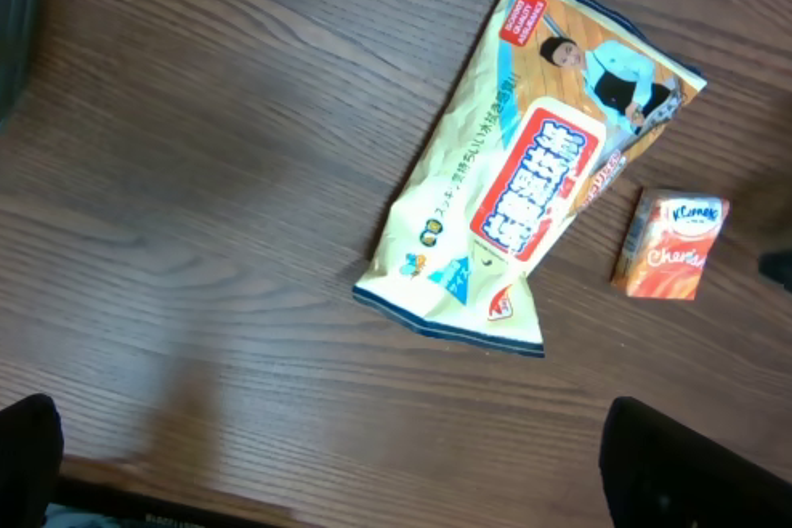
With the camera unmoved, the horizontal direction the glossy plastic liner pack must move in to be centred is left.
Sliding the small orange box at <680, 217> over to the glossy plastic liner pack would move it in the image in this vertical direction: up.
